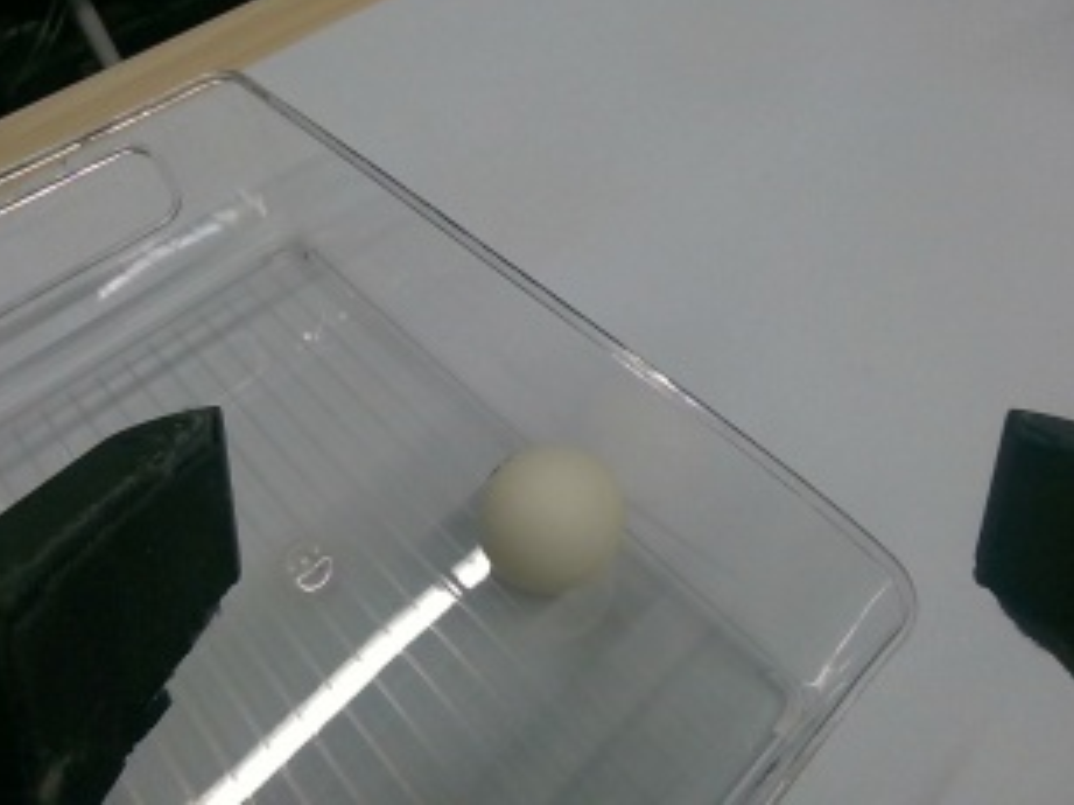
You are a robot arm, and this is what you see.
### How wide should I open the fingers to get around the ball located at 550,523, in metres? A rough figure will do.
0.04 m

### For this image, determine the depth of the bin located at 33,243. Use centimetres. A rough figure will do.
32 cm

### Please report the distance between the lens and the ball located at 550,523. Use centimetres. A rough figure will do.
21 cm

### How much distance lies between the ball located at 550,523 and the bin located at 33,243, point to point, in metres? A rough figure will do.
0.27 m

